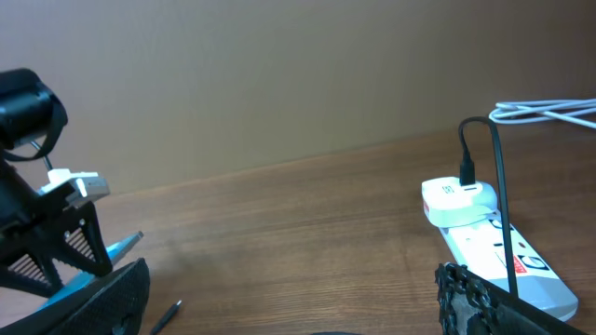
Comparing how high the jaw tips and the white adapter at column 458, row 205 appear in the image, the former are lower.
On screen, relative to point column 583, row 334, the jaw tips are higher.
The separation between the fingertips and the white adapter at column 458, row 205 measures 27.5 centimetres.
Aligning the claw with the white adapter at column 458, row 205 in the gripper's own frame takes 16.8 centimetres to the right and 9.5 centimetres down.
